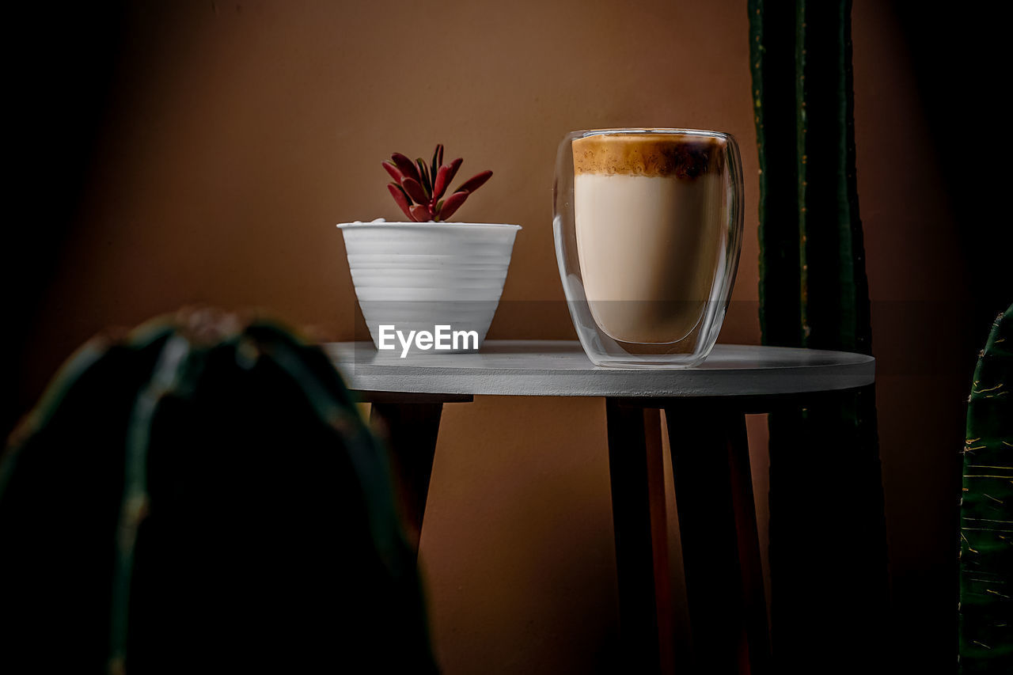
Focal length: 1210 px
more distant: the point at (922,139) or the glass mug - the point at (922,139)
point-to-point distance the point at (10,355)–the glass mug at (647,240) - 513 millimetres
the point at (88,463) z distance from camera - 321 millimetres
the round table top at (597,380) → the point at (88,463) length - 271 millimetres
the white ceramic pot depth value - 671 millimetres
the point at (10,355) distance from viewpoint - 873 millimetres
